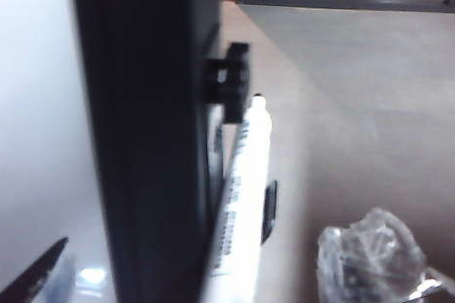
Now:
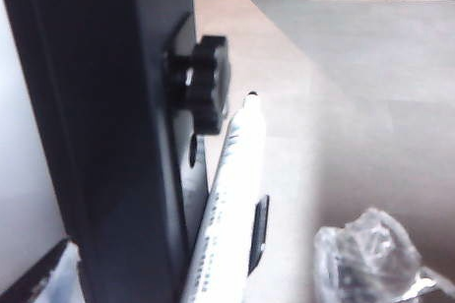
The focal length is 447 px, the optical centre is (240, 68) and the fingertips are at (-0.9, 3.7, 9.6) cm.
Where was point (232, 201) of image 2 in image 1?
[245, 184]
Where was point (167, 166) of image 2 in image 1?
[202, 149]
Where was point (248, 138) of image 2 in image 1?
[258, 132]
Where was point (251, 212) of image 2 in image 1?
[262, 194]
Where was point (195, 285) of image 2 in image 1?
[219, 249]
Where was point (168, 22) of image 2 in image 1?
[206, 29]
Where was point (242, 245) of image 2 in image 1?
[256, 220]
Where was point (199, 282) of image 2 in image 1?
[223, 247]
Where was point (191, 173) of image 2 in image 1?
[213, 161]
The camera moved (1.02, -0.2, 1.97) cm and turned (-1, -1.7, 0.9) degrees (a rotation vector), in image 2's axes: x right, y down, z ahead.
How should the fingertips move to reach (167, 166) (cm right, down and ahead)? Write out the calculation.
In image 1: (202, 149)
Lens distortion: small
With the camera's turn undone = (202, 149) rotated by (1, 1.7, -0.9) degrees = (217, 141)
Shift in x = 217 − 167 = 50 px
Pixels from centre = 217 − 240 = -23 px
Depth = (focal length × move right − pixels from centre × move ahead) / shift = (447 × 1.02 − (-23) × 1.97) / 50 = (455.94 − (-45.31)) / 50 = 501.25 / 50 = 10.0 cm
Right of the camera = (x − centre x) × depth / focal length = (167 − 240) × 10.0 / 447 = -1.6 cm
Down from the camera = (y − centre y) × depth / focal length = (166 − 68) × 10.0 / 447 = 2.2 cm
Offset = (right, down, depth) − fingertips = (-1.6, 2.2, 10.0) − (-0.9, 3.7, 9.6) = (-0.7, -1.5, 0.4) cm
Between the fingers? maybe
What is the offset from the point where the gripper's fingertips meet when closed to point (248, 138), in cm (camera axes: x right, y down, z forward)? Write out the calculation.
In image 1: (258, 132)
Lens distortion: small
With the camera's turn undone = (258, 132) rotated by (1, 1.7, -0.9) degrees = (272, 124)
Shift in x = 272 − 248 = 24 px
Pixels from centre = 272 − 240 = 32 px
Depth = (focal length × move right − pixels from centre × move ahead) / shift = (447 × 1.02 − 32 × 1.97) / 24 = (455.94 − 63.04) / 24 = 392.9 / 24 = 16.4 cm
Right of the camera = (x − centre x) × depth / focal length = (248 − 240) × 16.4 / 447 = 0.3 cm
Down from the camera = (y − centre y) × depth / focal length = (138 − 68) × 16.4 / 447 = 2.6 cm
Offset = (right, down, depth) − fingertips = (0.3, 2.6, 16.4) − (-0.9, 3.7, 9.6) = (1.2, -1.1, 6.8) cm
Between the fingers? no
